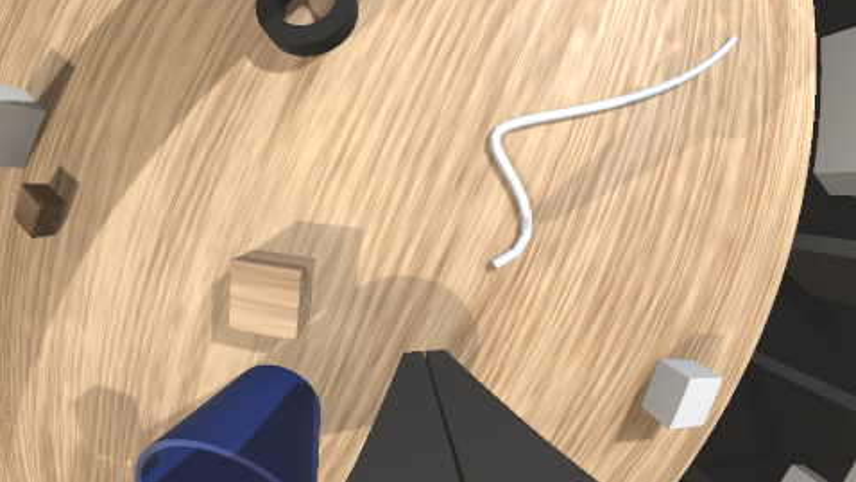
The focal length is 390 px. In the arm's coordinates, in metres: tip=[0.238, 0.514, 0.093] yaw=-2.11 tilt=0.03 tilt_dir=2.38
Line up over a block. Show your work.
Block: pixel (681, 393)
Spot straight below the gripper: (410, 292)
Error right in the image: about 0.167 m
Error up in the image: about -0.078 m
Image right, in the arm's axes = (cos(yaw), sin(yaw)) = (cos(-2.11), sin(-2.11)) = (-0.513, -0.858)
Image up, in the arm's axes = (-sin(yaw), cos(yaw)) = (0.858, -0.513)
Move = error right * image right + error up * image up = 0.167 * (-0.513, -0.858) + (-0.078) * (0.858, -0.513) = (-0.153, -0.103) m
Goal = tip + move = (0.238, 0.514) + (-0.153, -0.103) = (0.085, 0.411) m
Length of the move = sqrt((-0.153)^2 + (-0.103)^2) = 0.184 m
Lined up to begin with (within 0.02 m)? 0.184 >= 0.02, so no
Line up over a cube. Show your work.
Cube: pixel (271, 294)
Spot straight below the gripper: (410, 292)
Error right in the image: about -0.064 m
Error up in the image: about 0.010 m
Image right, in the arm's axes = (cos(yaw), sin(yaw)) = (cos(-2.11), sin(-2.11)) = (-0.513, -0.858)
Image up, in the arm's axes = (-sin(yaw), cos(yaw)) = (0.858, -0.513)
Move = error right * image right + error up * image up = -0.064 * (-0.513, -0.858) + 0.010 * (0.858, -0.513) = (0.041, 0.050) m
Goal = tip + move = (0.238, 0.514) + (0.041, 0.050) = (0.279, 0.564) m
Length of the move = sqrt(0.041^2 + 0.050^2) = 0.065 m
Lined up to begin with (within 0.02 m)? 0.065 >= 0.02, so no
